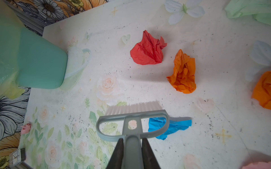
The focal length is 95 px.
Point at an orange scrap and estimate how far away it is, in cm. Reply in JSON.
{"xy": [183, 73], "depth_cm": 21.6}
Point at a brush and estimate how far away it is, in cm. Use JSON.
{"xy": [132, 115], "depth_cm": 13.7}
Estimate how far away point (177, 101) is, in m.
0.241
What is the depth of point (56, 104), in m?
0.428
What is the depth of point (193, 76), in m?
0.213
